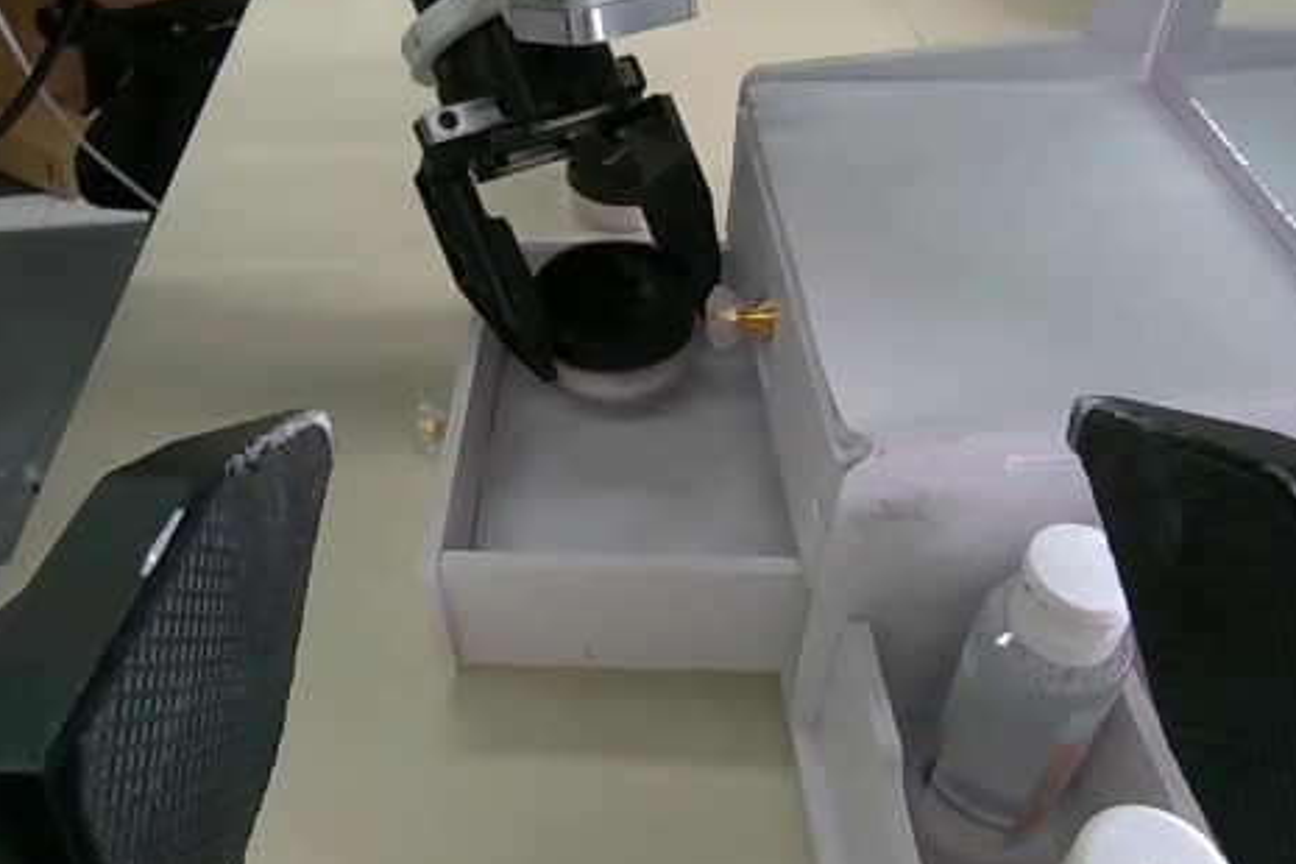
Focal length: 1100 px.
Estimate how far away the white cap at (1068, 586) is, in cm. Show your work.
Physical size ≈ 2.8 cm
Opposite edges: (1068, 525), (1068, 664)
Size in the image = 664 - 525 = 139 px
Distance = focal length × physical size / size in the image = 1100 × 2.8 / 139 = 22.2 cm
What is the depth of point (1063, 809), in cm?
26.3
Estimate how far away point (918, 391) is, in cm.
24.6
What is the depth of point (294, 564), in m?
0.092
